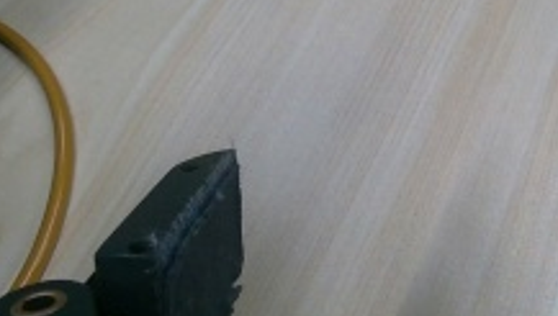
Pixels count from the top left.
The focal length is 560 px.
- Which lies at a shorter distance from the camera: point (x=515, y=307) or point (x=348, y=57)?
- Point (x=515, y=307)
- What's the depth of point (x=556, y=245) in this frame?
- 14.6 cm
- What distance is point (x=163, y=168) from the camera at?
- 17.5 cm
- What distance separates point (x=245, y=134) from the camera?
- 17.6 cm
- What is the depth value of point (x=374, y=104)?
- 17.4 cm
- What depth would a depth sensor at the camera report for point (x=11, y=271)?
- 16.6 cm
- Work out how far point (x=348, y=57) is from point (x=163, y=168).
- 6.8 cm
